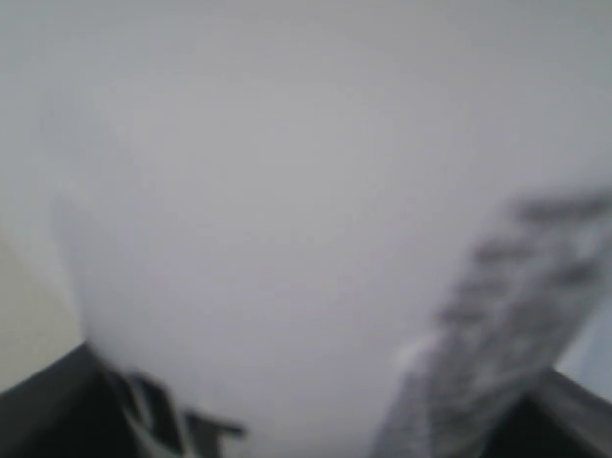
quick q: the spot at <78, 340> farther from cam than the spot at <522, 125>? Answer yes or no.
no
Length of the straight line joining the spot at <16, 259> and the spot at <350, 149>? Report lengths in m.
0.155
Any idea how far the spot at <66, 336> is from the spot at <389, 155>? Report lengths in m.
0.150
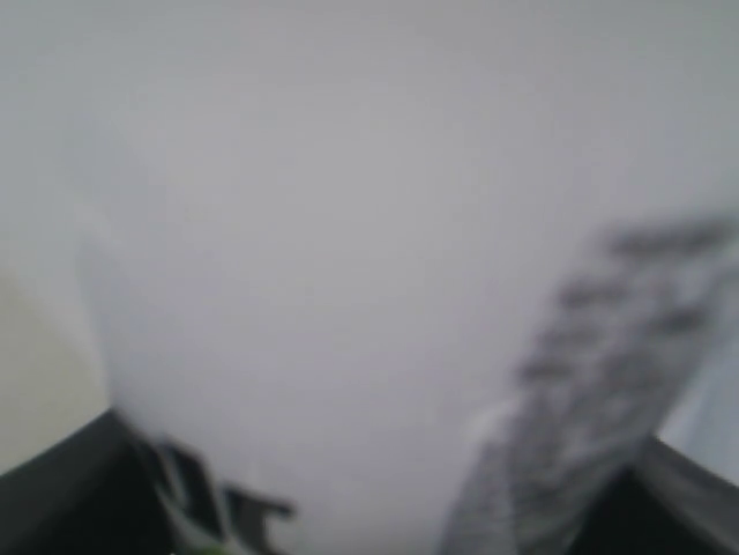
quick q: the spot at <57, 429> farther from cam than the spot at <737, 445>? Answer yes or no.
yes
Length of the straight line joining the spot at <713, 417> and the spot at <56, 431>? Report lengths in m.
0.186
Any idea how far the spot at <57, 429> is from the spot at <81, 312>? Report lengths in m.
0.047
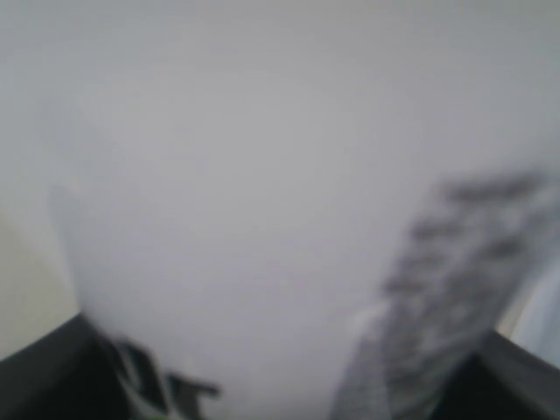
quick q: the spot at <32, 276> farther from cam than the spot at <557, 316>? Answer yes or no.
yes
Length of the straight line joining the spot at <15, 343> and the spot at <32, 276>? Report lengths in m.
0.031
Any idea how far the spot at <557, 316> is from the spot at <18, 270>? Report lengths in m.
0.214
